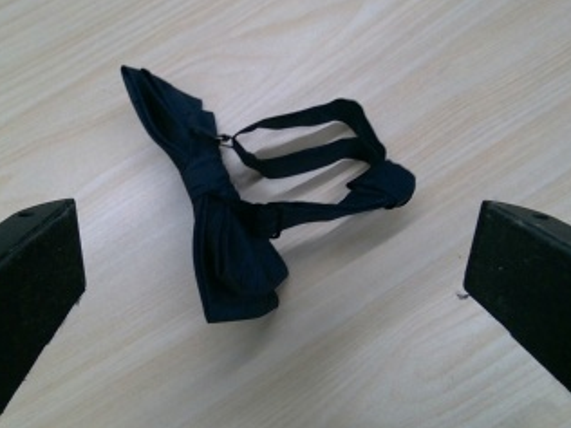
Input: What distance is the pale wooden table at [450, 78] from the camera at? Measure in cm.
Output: Looks like 20.3 cm.
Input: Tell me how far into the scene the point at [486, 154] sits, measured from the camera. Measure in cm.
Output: Depth: 19.2 cm.
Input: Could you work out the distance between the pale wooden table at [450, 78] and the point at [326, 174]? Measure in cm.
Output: I get 8.0 cm.
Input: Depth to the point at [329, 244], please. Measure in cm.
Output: Looks like 18.1 cm.
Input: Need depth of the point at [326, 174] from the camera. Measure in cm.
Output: About 19.0 cm from the camera.
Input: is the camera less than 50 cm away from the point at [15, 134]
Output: yes
